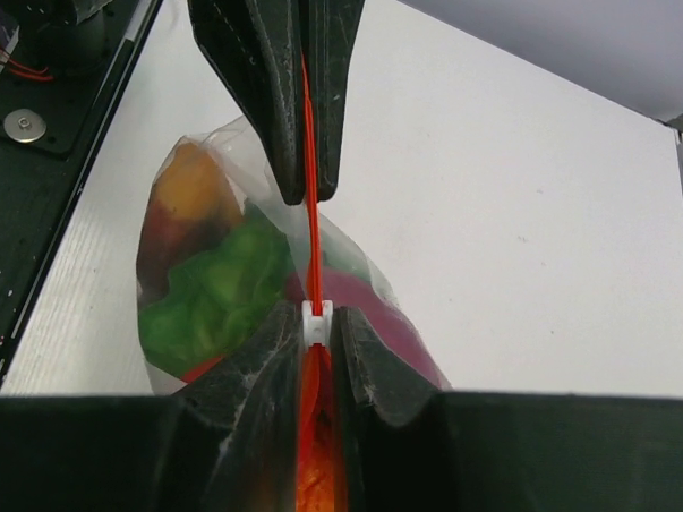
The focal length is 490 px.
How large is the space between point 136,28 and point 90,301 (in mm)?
264

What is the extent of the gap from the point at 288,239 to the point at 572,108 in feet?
2.027

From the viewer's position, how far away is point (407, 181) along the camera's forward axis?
0.513 metres

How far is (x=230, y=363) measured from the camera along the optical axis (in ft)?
0.312

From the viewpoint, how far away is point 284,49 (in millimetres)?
136

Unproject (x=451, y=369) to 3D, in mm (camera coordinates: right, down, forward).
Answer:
(103, 107, 461)

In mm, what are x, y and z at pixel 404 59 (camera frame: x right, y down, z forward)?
(73, -229, 570)

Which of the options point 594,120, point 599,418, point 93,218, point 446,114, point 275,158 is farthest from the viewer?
point 594,120

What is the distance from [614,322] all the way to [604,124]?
0.280 m

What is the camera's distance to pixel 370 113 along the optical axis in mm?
524

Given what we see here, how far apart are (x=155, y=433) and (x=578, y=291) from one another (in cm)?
59.0

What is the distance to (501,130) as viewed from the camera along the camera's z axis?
59.0 centimetres

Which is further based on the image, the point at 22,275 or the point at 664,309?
the point at 664,309

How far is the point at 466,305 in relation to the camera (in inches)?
19.30

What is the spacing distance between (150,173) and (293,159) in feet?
1.015

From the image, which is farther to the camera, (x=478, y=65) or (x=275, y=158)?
(x=478, y=65)

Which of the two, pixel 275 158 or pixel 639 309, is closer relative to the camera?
pixel 275 158

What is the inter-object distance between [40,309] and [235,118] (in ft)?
0.774

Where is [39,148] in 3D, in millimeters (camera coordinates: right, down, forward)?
(-242, -86, 380)

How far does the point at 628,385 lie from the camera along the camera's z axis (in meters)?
0.536

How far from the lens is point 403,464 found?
1.81 inches

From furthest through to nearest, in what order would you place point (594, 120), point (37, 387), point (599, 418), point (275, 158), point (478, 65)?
point (594, 120) > point (478, 65) > point (37, 387) > point (275, 158) > point (599, 418)

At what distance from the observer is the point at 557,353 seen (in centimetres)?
51.4
